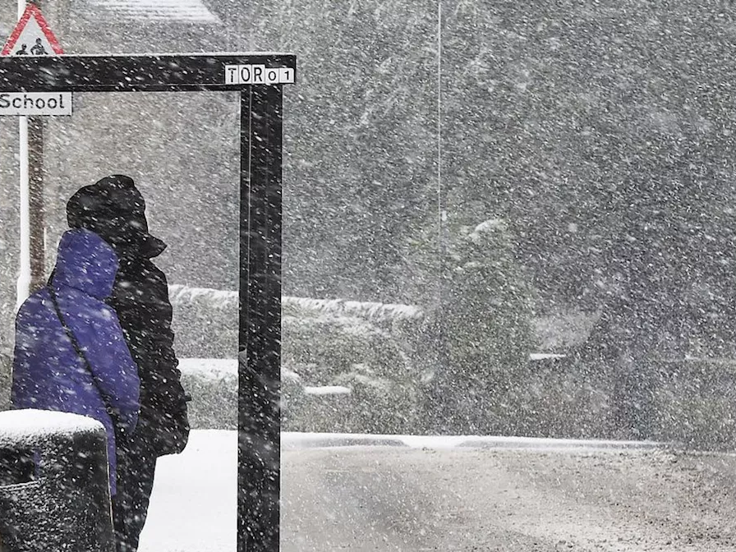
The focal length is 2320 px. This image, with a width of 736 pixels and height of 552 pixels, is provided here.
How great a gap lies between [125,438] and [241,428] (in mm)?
428

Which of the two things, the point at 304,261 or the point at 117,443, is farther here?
the point at 304,261

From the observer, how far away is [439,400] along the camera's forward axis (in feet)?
104

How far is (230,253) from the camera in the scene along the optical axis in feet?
122

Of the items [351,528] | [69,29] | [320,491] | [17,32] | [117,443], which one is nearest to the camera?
[117,443]

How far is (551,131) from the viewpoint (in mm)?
33817

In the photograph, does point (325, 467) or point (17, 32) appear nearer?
point (17, 32)

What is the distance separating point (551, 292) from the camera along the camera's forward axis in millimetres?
31799

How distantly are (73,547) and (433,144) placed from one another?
90.6 feet

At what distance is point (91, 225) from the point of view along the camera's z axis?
8340mm

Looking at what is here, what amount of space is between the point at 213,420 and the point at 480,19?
7125 mm

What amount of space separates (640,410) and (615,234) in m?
2.47

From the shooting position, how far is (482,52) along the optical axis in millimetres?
34055

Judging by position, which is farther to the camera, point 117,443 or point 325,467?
point 325,467

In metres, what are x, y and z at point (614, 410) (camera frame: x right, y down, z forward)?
(3.34, 1.82, 31.47)

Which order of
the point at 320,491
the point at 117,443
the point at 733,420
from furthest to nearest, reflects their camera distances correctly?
the point at 733,420 > the point at 320,491 > the point at 117,443

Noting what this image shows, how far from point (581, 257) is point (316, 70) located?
653 centimetres

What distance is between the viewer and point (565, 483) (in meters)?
22.9

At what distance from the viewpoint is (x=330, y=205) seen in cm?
3509

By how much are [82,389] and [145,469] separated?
142 centimetres

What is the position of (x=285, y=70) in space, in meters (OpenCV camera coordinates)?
(-0.30, -0.74, 8.34)

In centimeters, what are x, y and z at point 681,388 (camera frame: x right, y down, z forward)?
(432, 155, 3212)

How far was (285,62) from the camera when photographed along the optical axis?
8.33 metres
